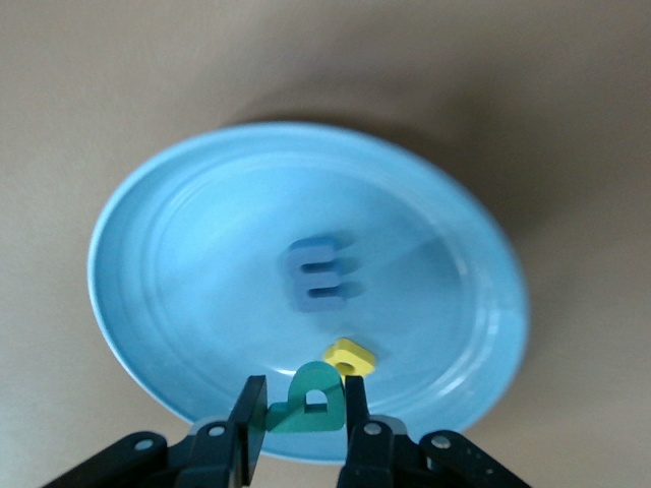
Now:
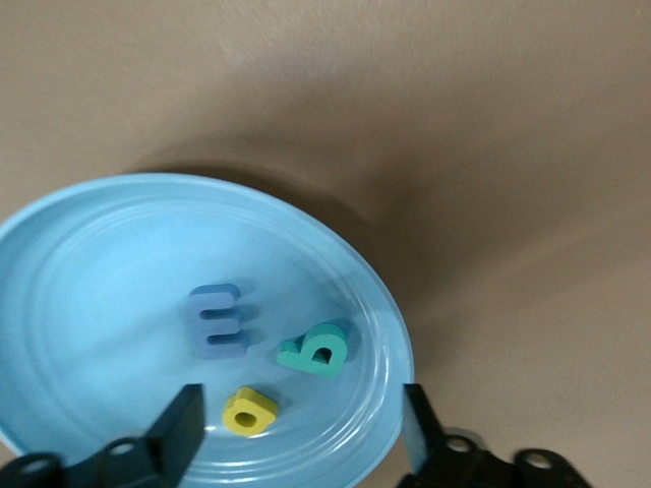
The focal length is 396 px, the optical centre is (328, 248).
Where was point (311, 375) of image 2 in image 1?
[410, 328]
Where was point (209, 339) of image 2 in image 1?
[309, 292]
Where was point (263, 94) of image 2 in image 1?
[363, 27]
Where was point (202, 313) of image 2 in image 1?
[303, 267]
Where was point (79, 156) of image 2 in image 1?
[178, 113]
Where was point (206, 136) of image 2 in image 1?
[302, 82]
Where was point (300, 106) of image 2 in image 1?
[404, 38]
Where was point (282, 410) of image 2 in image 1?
[380, 360]
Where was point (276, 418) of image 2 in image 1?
[374, 368]
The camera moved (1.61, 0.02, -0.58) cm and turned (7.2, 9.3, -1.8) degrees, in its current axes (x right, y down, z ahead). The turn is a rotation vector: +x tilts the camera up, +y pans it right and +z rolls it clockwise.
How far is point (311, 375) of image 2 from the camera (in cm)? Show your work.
In image 1: (410, 328)
Lens distortion: small
Without the rotation = (410, 328) rotated by (-7.2, -9.3, 1.8) degrees = (343, 381)
Parallax in x = 343 - 311 = 32 px
Pixels from centre = 343 - 328 = 15 px
Depth = (focal length * move right - pixels from centre * move ahead) / parallax = (396 * 1.61 - 15 * (-0.58)) / 32 = (637.56 - (-8.7)) / 32 = 646.26 / 32 = 20.2 cm
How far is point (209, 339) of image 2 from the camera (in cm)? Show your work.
In image 1: (309, 292)
Lens distortion: small
Without the rotation = (309, 292) rotated by (-7.2, -9.3, 1.8) degrees = (240, 343)
Parallax in x = 240 - 209 = 31 px
Pixels from centre = 240 - 328 = -88 px
Depth = (focal length * move right - pixels from centre * move ahead) / parallax = (396 * 1.61 - (-88) * (-0.58)) / 31 = (637.56 - 51.04) / 31 = 586.52 / 31 = 18.9 cm
